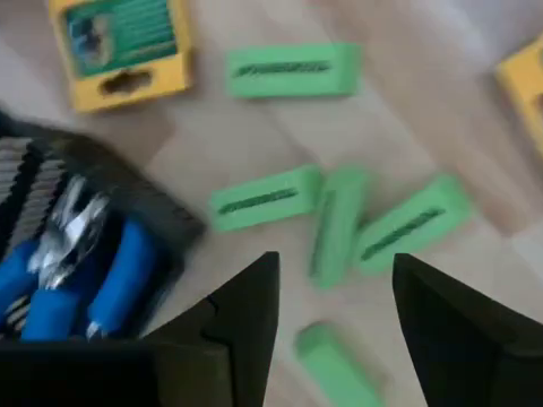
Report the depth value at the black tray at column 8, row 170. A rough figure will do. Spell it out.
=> Nineteen centimetres
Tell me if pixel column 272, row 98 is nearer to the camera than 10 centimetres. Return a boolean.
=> False
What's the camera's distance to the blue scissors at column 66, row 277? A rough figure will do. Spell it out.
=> Twenty centimetres
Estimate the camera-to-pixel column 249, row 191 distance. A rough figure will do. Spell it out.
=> Eighteen centimetres
